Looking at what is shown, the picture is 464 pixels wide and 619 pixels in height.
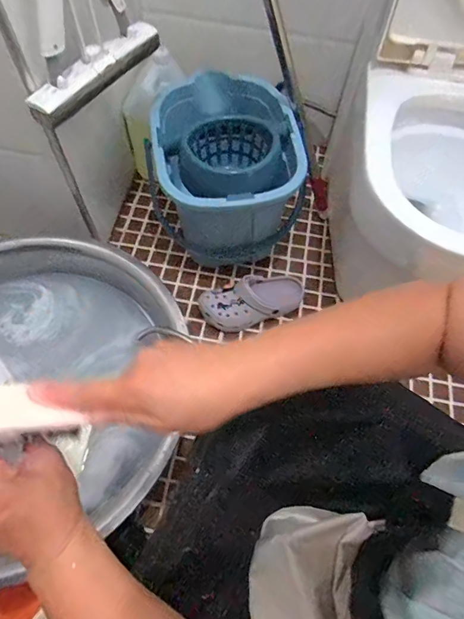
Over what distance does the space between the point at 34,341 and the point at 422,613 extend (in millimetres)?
771

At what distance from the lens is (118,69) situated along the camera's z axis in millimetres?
670

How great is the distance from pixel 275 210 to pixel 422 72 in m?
0.42

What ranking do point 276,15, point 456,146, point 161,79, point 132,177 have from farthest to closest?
1. point 132,177
2. point 161,79
3. point 456,146
4. point 276,15

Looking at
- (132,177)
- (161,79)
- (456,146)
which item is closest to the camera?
(456,146)

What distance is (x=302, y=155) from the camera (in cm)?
76.1

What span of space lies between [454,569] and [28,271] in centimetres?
86.9

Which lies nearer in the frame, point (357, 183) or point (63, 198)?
point (357, 183)

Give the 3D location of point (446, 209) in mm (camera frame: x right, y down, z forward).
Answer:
(455, -211, 830)

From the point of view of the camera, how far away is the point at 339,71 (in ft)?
3.11

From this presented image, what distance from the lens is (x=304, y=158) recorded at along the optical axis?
0.76m

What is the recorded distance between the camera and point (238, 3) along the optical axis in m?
0.88

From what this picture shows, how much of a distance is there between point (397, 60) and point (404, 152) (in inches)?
6.42

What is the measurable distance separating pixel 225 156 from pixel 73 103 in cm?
31.8

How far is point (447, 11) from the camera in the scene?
0.68m

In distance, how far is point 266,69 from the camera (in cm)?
101.3

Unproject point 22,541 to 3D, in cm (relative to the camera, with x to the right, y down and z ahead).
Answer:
(-14.5, 16.1, 27.1)

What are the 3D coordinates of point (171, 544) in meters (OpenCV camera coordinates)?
(-0.107, 0.417, 0.695)

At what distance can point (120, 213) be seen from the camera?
1.04m

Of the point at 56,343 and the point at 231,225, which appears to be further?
the point at 231,225

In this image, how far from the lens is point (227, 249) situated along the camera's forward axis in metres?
0.98

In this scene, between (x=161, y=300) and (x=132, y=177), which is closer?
(x=161, y=300)

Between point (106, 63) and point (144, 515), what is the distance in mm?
789
